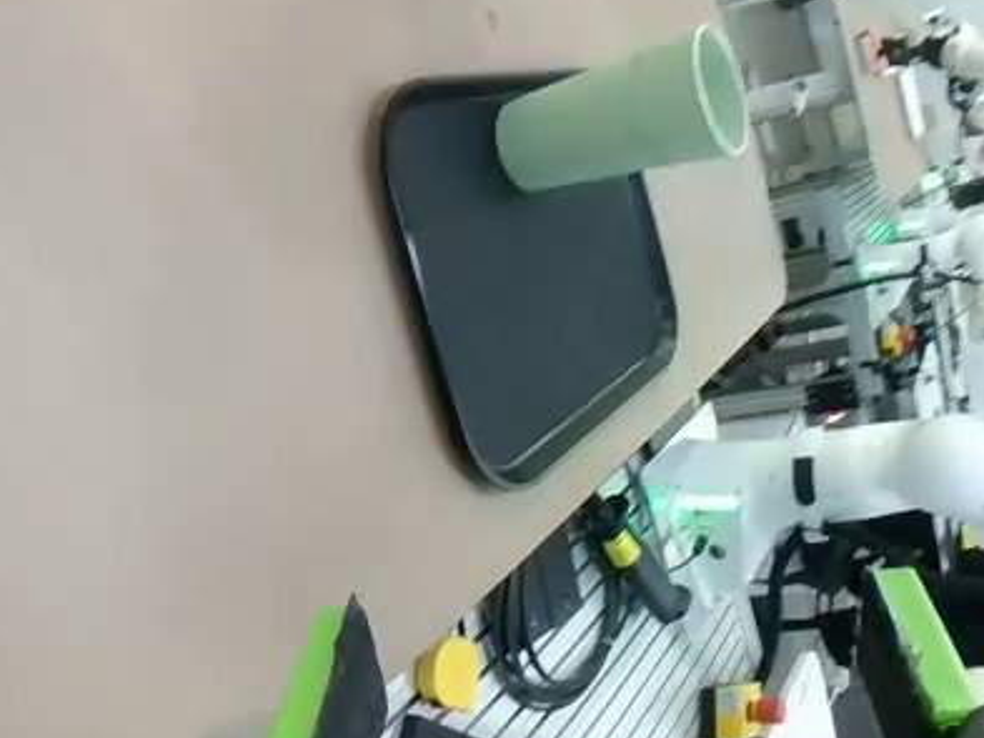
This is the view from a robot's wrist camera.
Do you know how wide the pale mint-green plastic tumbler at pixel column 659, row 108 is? 7.1 cm.
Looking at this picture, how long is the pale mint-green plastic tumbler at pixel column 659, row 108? 17.1 cm.
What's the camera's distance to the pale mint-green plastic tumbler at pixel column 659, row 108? 55.0 cm.
